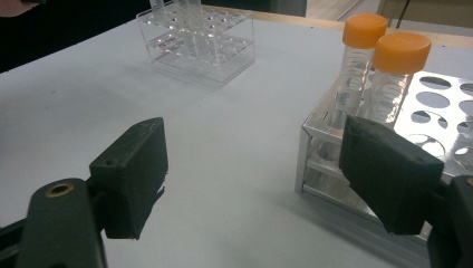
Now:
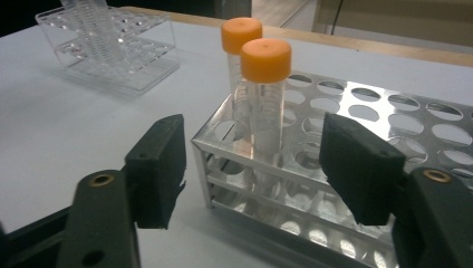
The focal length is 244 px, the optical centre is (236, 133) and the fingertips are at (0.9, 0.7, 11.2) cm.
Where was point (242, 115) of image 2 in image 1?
[348, 105]
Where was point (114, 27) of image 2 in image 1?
[204, 24]
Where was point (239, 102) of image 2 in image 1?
[346, 93]
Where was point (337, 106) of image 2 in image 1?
[446, 101]
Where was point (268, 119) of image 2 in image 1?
[383, 110]
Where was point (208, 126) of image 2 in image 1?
[315, 114]
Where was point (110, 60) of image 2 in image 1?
[196, 54]
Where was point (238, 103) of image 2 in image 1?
[344, 94]
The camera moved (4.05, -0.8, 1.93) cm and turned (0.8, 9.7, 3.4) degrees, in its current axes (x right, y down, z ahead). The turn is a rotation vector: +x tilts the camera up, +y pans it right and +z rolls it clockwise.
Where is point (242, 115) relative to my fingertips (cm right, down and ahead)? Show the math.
In image 1: (348, 105)
Lens distortion: small
Corrected for the turn = (348, 105) rotated by (-0.8, -9.7, -3.4) degrees = (299, 105)
Parallax in x = 299 - 242 = 57 px
Pixels from centre = 299 - 236 = 63 px
Depth = (focal length * move right - pixels from centre * move ahead) / parallax = (244 * 4.05 - 63 * 1.93) / 57 = (988.2 - 121.59) / 57 = 866.61 / 57 = 15.2 cm
Right of the camera = (x - centre x) * depth / focal length = (242 - 236) * 15.2 / 244 = 0.4 cm
Down from the camera = (y - centre y) * depth / focal length = (115 - 133) * 15.2 / 244 = -1.1 cm
Offset = (right, down, depth) - fingertips = (0.4, -1.1, 15.2) - (0.9, 0.7, 11.2) = (-0.5, -1.8, 4.0) cm
Between the fingers? no
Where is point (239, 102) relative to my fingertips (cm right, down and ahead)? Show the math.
In image 1: (346, 93)
Lens distortion: small
Corrected for the turn = (346, 93) rotated by (-0.8, -9.7, -3.4) degrees = (297, 94)
Parallax in x = 297 - 239 = 58 px
Pixels from centre = 297 - 236 = 61 px
Depth = (focal length * move right - pixels from centre * move ahead) / parallax = (244 * 4.05 - 61 * 1.93) / 58 = (988.2 - 117.73) / 58 = 870.47 / 58 = 15.0 cm
Right of the camera = (x - centre x) * depth / focal length = (239 - 236) * 15.0 / 244 = 0.2 cm
Down from the camera = (y - centre y) * depth / focal length = (102 - 133) * 15.0 / 244 = -1.9 cm
Offset = (right, down, depth) - fingertips = (0.2, -1.9, 15.0) - (0.9, 0.7, 11.2) = (-0.7, -2.6, 3.8) cm
Between the fingers? no
